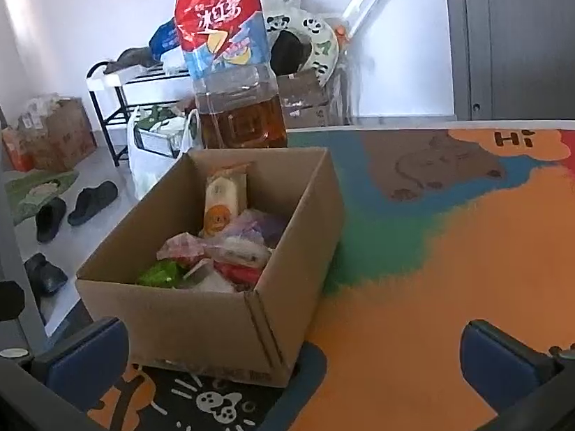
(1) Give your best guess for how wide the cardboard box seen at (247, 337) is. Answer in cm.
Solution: 18.6 cm
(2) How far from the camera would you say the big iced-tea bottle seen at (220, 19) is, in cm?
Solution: 58.9 cm
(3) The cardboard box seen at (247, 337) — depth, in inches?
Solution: 13.4 in
